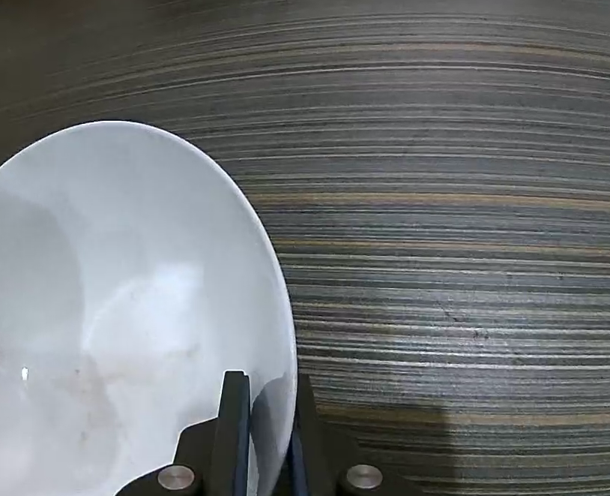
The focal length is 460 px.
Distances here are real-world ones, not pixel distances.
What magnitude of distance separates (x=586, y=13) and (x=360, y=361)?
0.203 metres

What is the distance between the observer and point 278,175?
183 mm

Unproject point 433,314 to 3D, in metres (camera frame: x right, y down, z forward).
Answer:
(0.044, 0.022, 0.153)

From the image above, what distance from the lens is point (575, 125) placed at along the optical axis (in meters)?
0.163

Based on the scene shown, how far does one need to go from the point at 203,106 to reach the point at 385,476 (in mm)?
176

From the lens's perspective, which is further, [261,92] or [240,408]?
[261,92]

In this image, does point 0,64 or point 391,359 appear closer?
point 391,359

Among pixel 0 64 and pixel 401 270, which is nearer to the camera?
pixel 401 270

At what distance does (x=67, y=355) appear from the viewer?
161mm

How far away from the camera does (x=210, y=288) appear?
145 millimetres

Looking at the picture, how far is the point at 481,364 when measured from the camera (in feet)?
0.472

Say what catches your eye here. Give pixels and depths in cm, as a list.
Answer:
- table (561, 208): 15.5 cm
- plain pale-blue plate (97, 314): 16.4 cm

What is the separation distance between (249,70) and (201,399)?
0.146 m

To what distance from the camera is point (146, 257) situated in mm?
157

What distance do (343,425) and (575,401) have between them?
8.2 cm

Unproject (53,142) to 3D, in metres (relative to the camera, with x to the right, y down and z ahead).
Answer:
(-0.085, -0.037, 0.139)

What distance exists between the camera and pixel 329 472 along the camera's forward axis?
0.081 m

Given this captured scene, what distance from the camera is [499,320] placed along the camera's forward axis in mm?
147
